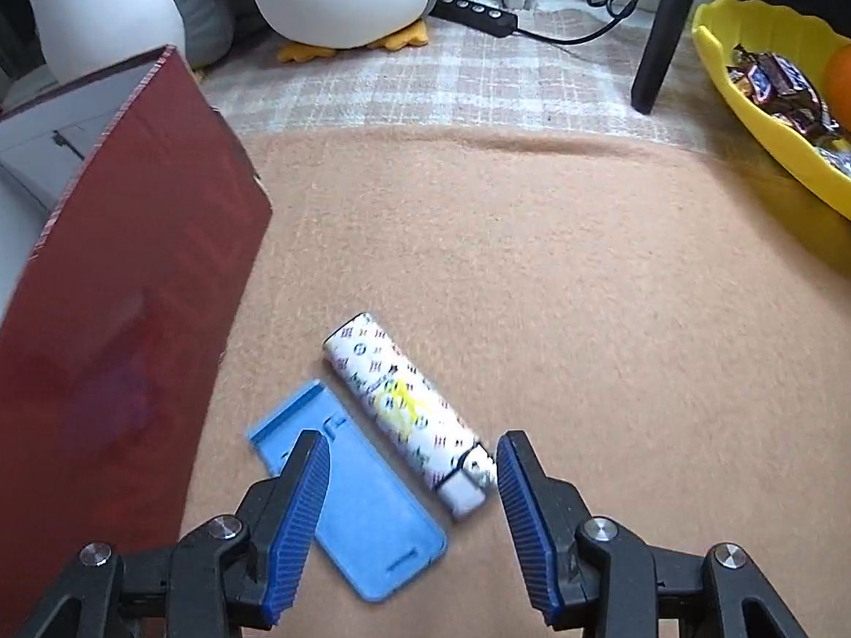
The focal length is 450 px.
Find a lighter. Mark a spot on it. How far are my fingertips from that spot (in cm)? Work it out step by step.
Where the fingertips would meet: at (415, 450), depth: about 12.9 cm
Lighter: at (410, 412), depth: about 15.3 cm
Ahead = object depth - fingertip depth = 15.3 - 12.9 = 2.4 cm
Right of the fingertips: about -0.2 cm
Down from the fingertips: about -0.7 cm
Total distance = sqrt(ahead^2 + right^2 + down^2) = sqrt(2.4^2 + (-0.2)^2 + (-0.7)^2) = 2.5 cm
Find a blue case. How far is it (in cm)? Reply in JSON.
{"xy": [359, 513], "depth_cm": 14.8}
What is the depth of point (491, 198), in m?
0.198
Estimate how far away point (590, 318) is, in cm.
16.9
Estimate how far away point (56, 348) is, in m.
0.095
